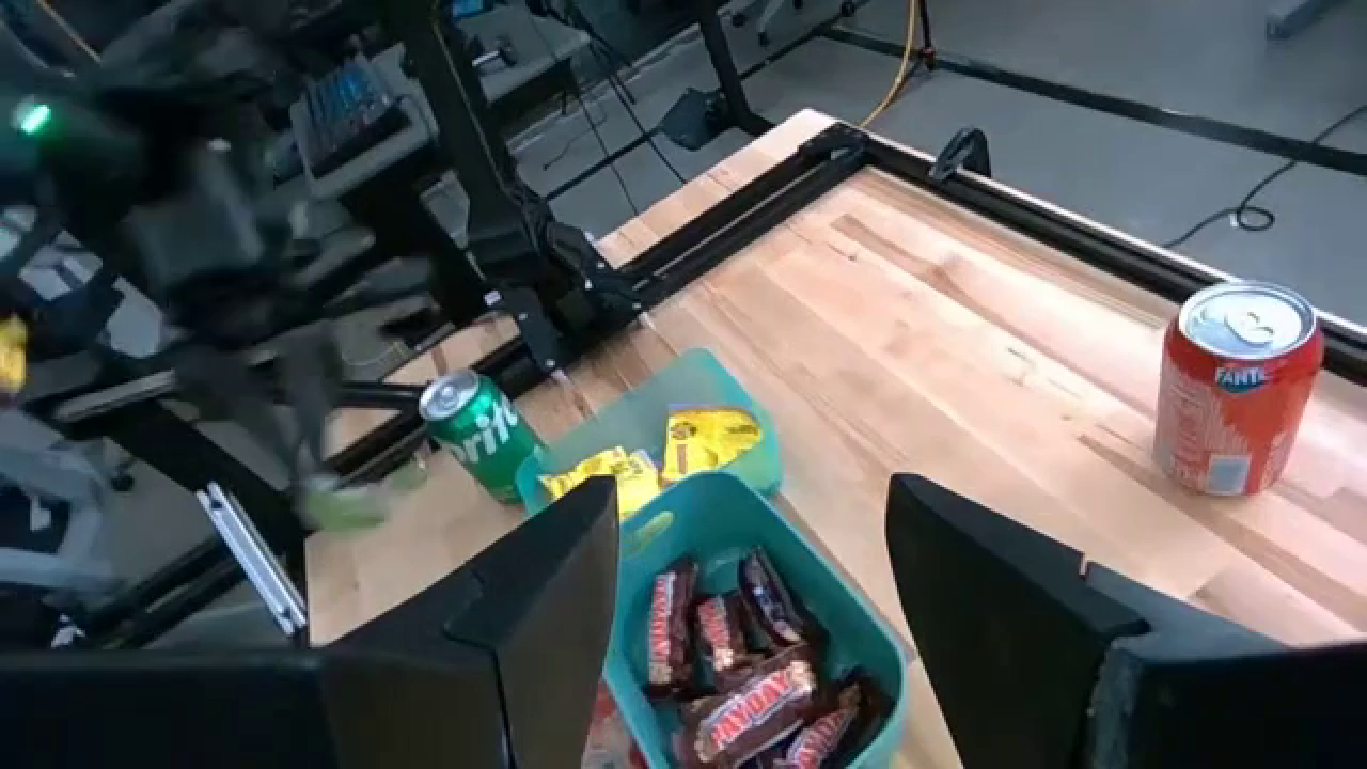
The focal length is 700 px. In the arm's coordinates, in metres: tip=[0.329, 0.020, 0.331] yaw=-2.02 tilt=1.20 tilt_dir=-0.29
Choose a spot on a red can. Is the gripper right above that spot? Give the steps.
Red can: at (1246, 338)
Where the gripper would land: below the picture
Error right in the picture ≈ 0.192 m
Error up in the picture ≈ 0.198 m
Picture right, in the arm's axes = (cos(yaw), sin(yaw)) = (cos(-2.02), sin(-2.02)) = (-0.434, -0.901)
Picture up, in the arm's axes = (-sin(yaw), cos(yaw)) = (0.901, -0.434)
Move = error right × picture right + error up × picture up = 0.192 × (-0.434, -0.901) + 0.198 × (0.901, -0.434) = (0.095, -0.259) m
Goal = tip + move = (0.329, 0.020) + (0.095, -0.259) = (0.424, -0.239) m
Distance to move = √(0.095² + (-0.259)²) = 0.276 m
Lined up (within 0.02 m)? 0.276 ≥ 0.02, so no
